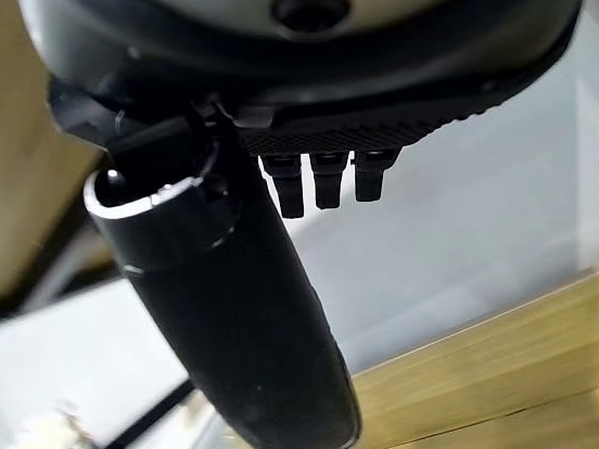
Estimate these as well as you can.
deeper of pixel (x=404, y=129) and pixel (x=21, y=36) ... pixel (x=21, y=36)
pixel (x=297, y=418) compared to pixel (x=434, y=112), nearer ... pixel (x=434, y=112)
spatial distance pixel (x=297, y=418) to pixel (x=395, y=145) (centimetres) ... 7.2
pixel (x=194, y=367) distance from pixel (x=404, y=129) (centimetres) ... 6.7
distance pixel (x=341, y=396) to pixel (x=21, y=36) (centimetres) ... 17.7
